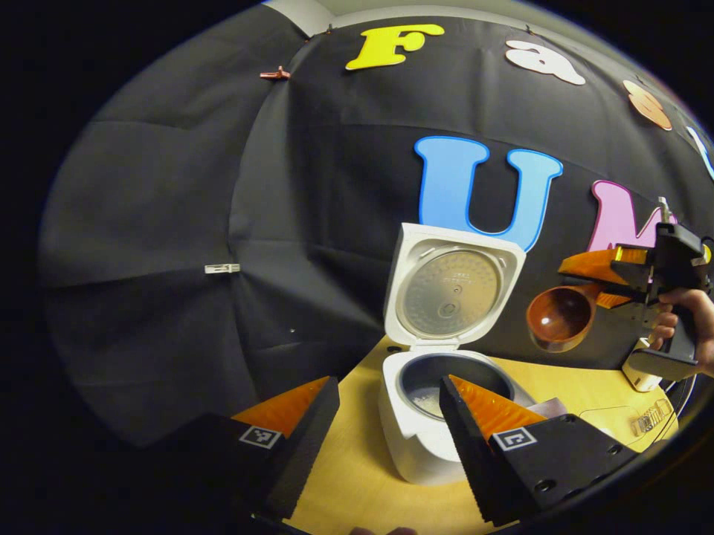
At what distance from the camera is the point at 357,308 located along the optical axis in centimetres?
69.6

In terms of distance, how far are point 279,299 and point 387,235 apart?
362 mm

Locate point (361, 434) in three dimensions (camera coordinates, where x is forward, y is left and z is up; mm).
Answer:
(325, 5, -332)

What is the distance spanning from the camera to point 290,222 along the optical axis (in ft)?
2.047

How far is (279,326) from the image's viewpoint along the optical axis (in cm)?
67.5

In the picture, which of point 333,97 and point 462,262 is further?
point 333,97

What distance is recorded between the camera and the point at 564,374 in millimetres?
437

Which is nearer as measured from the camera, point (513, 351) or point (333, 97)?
point (333, 97)

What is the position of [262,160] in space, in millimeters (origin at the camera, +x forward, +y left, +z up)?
(546, 261, 322)

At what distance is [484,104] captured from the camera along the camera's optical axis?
0.334 metres

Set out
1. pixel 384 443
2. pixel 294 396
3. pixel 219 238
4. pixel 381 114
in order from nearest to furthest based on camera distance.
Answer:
pixel 294 396 < pixel 384 443 < pixel 381 114 < pixel 219 238

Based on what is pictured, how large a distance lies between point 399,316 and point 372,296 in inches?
10.95

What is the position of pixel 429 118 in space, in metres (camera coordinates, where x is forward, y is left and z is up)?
(0.400, -0.140, 0.365)

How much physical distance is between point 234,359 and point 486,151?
0.837m

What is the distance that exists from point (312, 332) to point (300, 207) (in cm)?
42.6

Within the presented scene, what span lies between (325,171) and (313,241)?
0.214 m

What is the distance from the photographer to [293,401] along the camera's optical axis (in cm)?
10.8

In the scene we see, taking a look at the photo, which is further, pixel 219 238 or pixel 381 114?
pixel 219 238

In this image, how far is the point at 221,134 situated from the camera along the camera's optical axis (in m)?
0.437

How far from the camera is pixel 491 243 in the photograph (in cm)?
31.9

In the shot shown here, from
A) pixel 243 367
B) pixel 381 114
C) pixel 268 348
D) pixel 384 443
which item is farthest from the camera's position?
pixel 268 348

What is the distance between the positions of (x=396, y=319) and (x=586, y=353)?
64.3 cm

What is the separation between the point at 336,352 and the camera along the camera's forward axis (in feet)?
2.474
